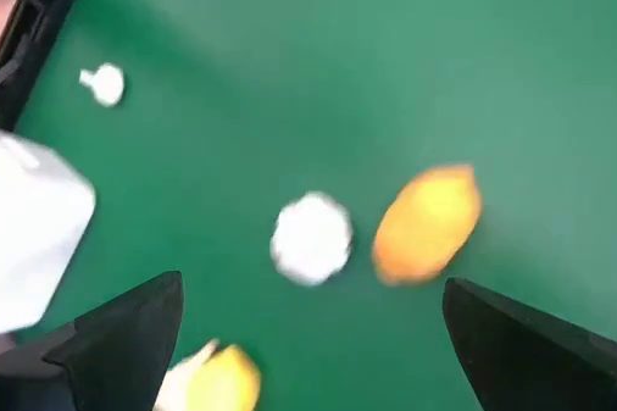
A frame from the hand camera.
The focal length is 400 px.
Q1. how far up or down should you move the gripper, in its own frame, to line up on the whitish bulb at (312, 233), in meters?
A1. Move the gripper 0.046m down.

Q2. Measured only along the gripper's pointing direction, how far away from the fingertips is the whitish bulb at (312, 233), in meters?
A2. Roughly 0.152m ahead of the tips.

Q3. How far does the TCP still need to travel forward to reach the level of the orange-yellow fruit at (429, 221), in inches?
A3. 4.7in or so.

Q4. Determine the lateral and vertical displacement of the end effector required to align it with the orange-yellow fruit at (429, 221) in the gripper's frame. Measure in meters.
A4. The gripper should go 0.077m right and 0.025m down.

